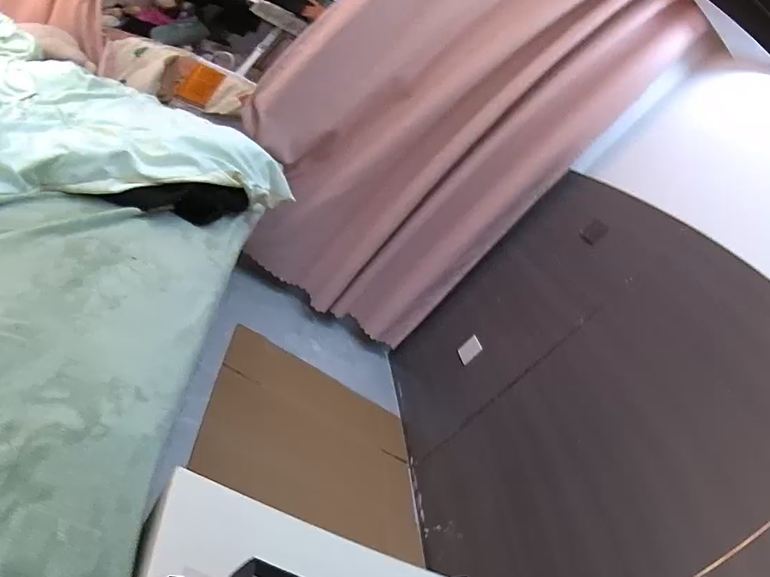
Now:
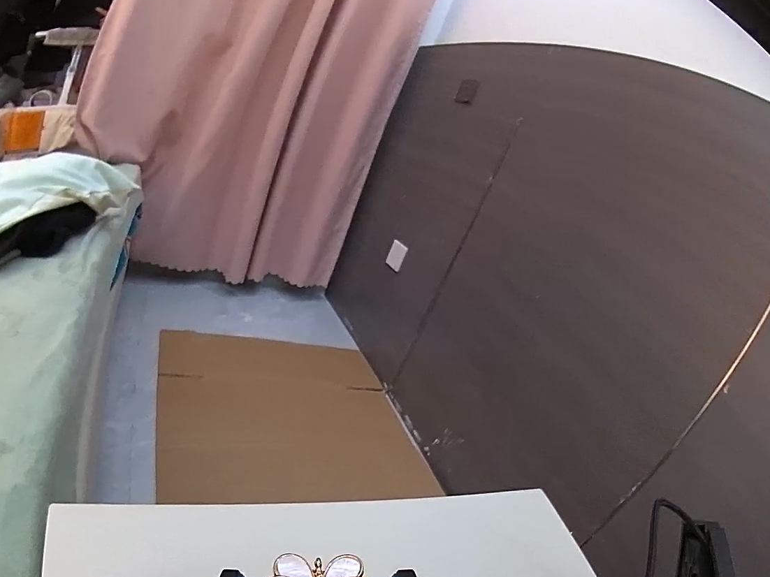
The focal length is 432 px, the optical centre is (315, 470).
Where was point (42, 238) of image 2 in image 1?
[201, 207]
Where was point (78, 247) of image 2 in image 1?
[225, 229]
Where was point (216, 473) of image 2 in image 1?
[243, 476]
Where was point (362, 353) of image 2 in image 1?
[402, 423]
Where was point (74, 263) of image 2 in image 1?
[219, 244]
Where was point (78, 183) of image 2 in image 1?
[248, 172]
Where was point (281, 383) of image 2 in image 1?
[325, 419]
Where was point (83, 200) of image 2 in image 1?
[245, 189]
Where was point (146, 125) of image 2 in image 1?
[306, 133]
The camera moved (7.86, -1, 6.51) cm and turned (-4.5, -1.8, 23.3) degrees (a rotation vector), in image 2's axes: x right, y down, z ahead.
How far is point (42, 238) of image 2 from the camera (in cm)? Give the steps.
In image 1: (201, 207)
Lens distortion: too large to triangulate
Estimated depth ~ 44.1 cm
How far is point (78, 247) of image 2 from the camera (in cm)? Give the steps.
In image 1: (225, 229)
Lens distortion: too large to triangulate
Estimated depth ~ 50.0 cm
